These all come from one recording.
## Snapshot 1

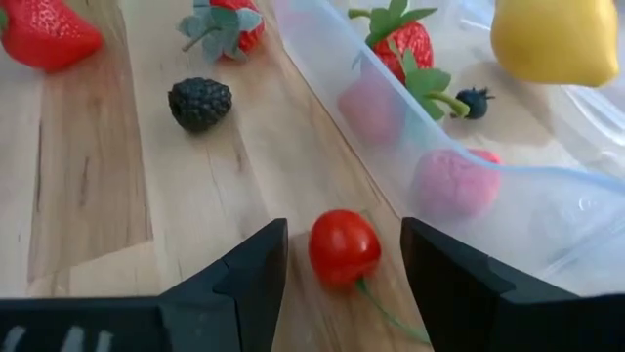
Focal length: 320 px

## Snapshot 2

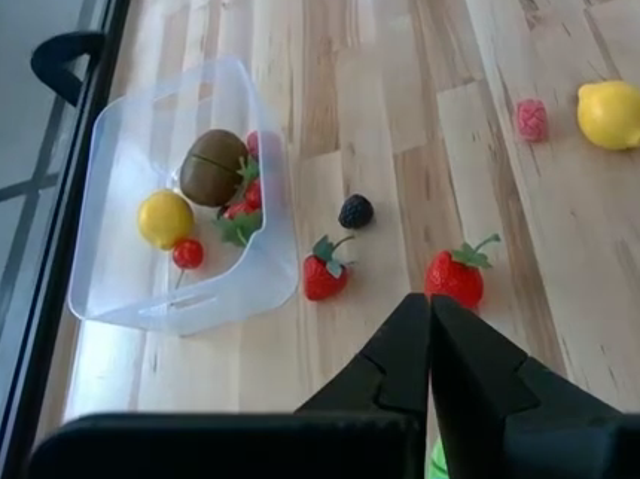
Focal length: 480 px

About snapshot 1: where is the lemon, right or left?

right

